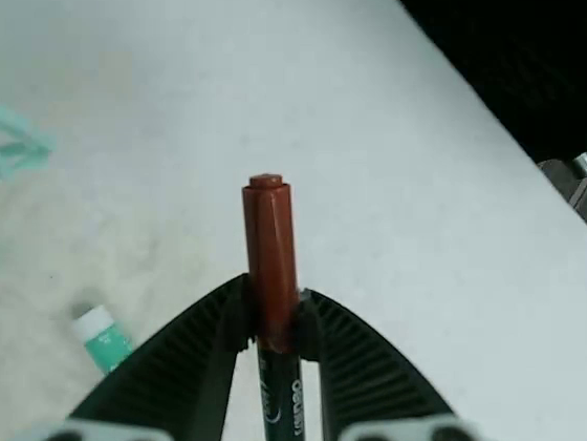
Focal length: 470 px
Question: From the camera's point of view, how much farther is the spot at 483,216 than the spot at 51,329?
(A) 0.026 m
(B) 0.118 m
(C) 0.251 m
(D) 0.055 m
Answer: (B) 0.118 m

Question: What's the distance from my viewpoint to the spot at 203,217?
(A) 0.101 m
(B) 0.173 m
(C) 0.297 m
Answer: (C) 0.297 m

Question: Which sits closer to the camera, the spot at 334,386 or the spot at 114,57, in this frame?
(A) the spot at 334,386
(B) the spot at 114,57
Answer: (A) the spot at 334,386

